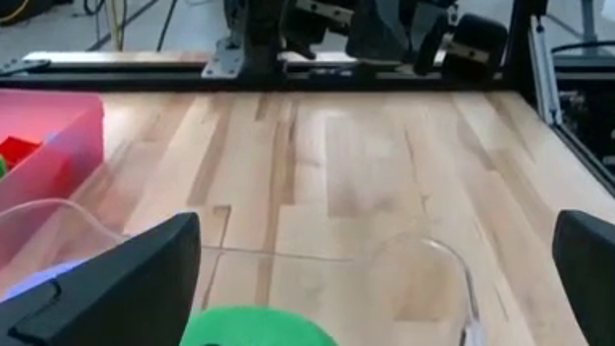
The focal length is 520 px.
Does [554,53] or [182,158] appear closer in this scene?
[182,158]

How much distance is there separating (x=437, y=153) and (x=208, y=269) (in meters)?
0.291

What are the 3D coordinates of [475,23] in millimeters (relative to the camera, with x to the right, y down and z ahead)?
(142, -127, 427)

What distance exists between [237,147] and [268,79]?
0.584ft

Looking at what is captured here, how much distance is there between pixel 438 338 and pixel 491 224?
15.0 centimetres

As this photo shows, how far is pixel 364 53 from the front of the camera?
403 mm

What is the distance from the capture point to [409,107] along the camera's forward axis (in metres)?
0.692

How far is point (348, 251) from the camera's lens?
17.09 inches

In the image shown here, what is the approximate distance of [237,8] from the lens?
2.234 ft

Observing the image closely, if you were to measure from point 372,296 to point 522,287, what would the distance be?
0.114 m

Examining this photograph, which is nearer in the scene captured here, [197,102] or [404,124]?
[404,124]

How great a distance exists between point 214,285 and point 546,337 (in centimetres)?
23.8

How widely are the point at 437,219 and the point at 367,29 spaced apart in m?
0.184

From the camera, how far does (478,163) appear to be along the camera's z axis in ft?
1.825

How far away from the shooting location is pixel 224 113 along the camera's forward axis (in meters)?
0.679

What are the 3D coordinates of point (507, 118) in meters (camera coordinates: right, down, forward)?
(0.260, -0.071, 0.659)

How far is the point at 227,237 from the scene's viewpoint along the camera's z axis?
456mm

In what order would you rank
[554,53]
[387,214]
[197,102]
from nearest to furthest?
[387,214] < [197,102] < [554,53]

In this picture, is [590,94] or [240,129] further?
[590,94]

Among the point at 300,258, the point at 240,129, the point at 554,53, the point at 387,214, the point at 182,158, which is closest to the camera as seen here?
the point at 300,258

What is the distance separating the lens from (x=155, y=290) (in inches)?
3.45

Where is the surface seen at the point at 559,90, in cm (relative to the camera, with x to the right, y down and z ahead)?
(36.7, -11.9, 73.4)

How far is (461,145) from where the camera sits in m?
0.594
